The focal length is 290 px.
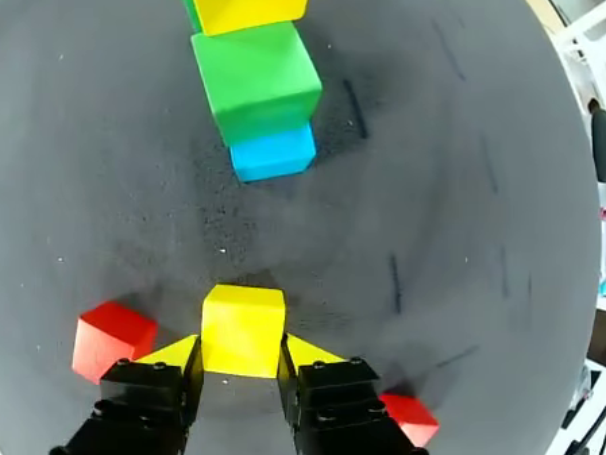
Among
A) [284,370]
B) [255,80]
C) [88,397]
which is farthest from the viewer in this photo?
[88,397]

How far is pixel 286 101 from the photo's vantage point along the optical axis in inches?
2.86

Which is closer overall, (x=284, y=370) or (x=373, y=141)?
(x=284, y=370)

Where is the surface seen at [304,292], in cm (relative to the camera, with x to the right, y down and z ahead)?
(0.1, 3.0, 12.9)

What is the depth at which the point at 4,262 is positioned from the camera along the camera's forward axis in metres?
0.103

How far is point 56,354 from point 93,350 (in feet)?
0.225

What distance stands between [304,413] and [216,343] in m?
0.048

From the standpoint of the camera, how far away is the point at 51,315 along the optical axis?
11.0 centimetres

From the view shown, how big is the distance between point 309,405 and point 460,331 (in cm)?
12.3

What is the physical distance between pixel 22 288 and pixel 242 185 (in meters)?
0.151

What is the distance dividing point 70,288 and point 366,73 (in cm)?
19.5

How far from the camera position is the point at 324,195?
0.425 feet

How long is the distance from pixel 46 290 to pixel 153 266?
76mm

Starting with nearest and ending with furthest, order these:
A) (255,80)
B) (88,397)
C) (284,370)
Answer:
(255,80), (284,370), (88,397)

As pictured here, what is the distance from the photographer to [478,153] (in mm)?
143

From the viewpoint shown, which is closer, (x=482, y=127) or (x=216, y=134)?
(x=216, y=134)

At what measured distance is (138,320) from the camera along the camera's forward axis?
112 millimetres

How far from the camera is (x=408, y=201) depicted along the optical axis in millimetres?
136

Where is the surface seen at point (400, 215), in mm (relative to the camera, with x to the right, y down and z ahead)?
(48, -6, 135)

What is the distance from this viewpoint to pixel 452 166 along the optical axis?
0.140 meters

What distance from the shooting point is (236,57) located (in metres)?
0.066

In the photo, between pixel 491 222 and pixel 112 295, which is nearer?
pixel 112 295

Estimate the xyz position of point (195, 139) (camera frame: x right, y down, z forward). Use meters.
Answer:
(-0.049, -0.041, 0.121)
